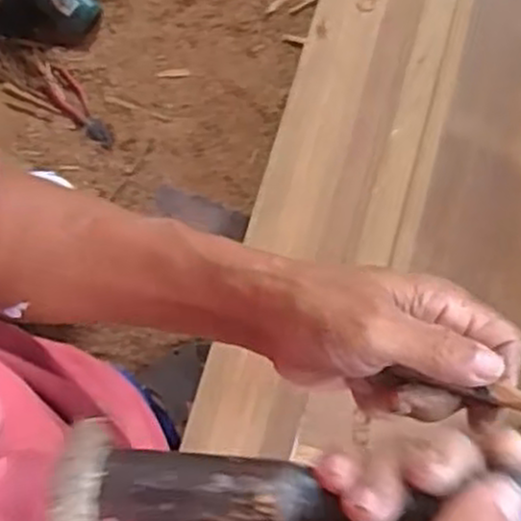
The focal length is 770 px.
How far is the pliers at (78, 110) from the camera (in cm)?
153.5
